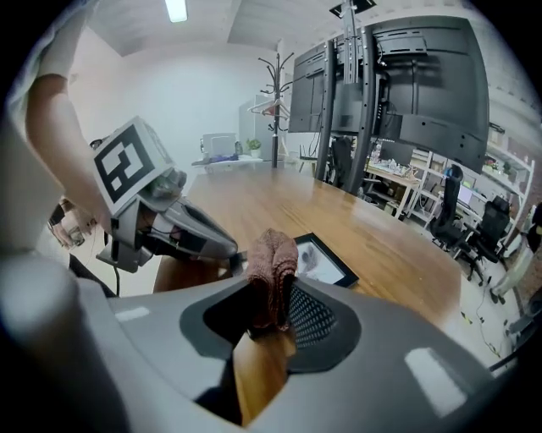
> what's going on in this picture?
a gripper is holding a brown cloth over a wooden table with a framed item on it, while a person's arm with another gripper reaches in from the left of an office-like room.
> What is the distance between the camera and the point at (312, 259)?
18.2 centimeters
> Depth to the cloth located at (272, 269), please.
9.8 centimeters
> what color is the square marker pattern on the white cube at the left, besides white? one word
black
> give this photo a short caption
gripper holding cloth in an office
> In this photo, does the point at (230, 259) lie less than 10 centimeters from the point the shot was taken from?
No
